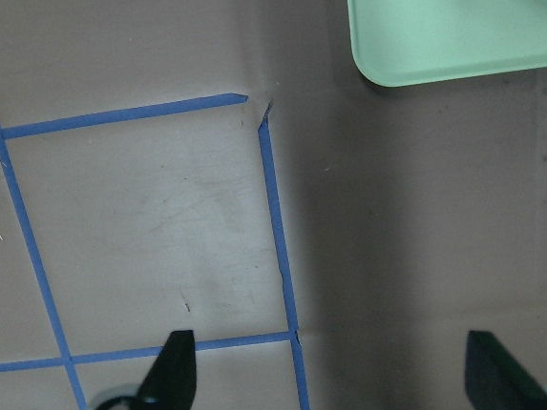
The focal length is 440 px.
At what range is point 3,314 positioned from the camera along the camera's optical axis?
1.520 ft

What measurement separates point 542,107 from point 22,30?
46.1 centimetres

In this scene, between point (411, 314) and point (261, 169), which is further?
point (411, 314)

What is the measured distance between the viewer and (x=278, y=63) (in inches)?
15.11

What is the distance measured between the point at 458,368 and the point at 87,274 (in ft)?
1.28

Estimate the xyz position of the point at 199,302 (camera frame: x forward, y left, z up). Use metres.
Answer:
(0.448, 0.074, -0.098)

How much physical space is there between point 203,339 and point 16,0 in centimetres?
35.8

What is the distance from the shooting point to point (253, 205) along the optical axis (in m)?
0.42

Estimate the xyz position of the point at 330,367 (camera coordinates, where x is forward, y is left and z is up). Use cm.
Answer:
(46.1, -6.0, -16.9)

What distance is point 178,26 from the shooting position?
380mm

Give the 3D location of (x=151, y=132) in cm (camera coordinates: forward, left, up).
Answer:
(40.5, 11.1, 6.7)

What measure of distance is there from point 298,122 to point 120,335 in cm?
28.4

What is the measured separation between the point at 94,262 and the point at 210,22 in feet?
0.84

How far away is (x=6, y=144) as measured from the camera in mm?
415

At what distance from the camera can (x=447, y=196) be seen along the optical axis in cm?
40.6

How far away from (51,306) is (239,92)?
11.43 inches

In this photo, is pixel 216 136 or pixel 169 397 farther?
pixel 216 136

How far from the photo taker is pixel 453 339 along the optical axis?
0.44 meters

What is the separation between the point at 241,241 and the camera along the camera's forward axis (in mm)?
429

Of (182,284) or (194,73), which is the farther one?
(182,284)

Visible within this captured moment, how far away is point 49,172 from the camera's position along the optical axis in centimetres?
41.9

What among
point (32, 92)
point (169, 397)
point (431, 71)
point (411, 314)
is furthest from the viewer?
point (411, 314)

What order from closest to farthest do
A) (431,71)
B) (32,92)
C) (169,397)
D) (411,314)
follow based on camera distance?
(169,397) → (431,71) → (32,92) → (411,314)
